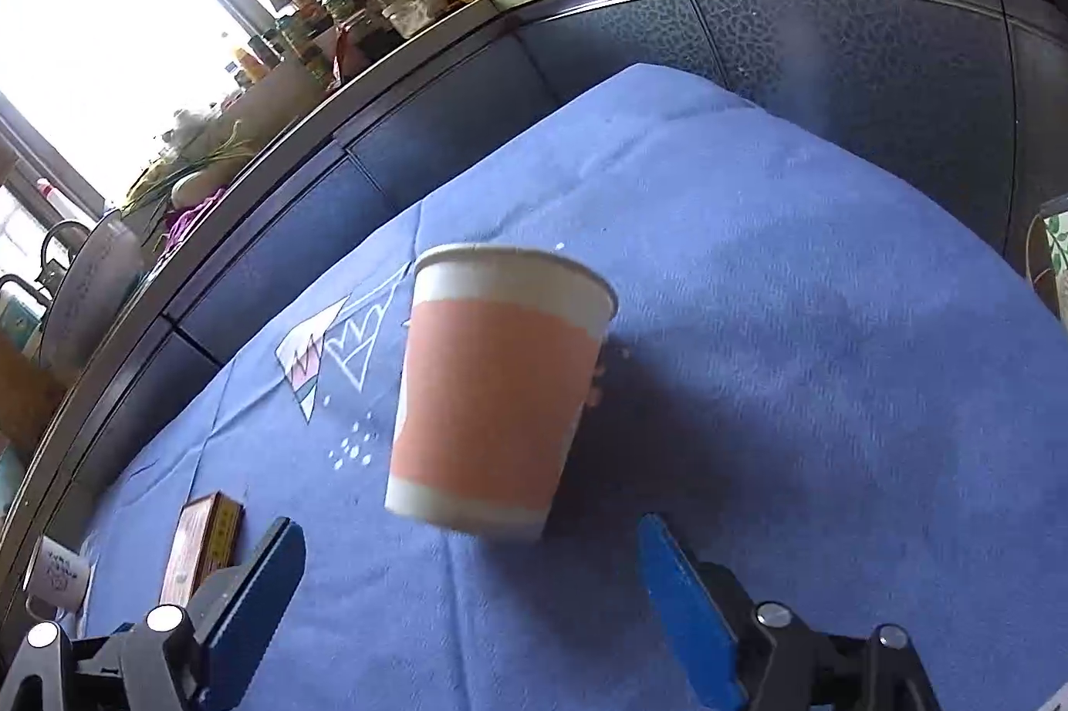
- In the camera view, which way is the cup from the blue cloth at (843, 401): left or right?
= left
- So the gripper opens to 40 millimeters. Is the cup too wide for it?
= yes
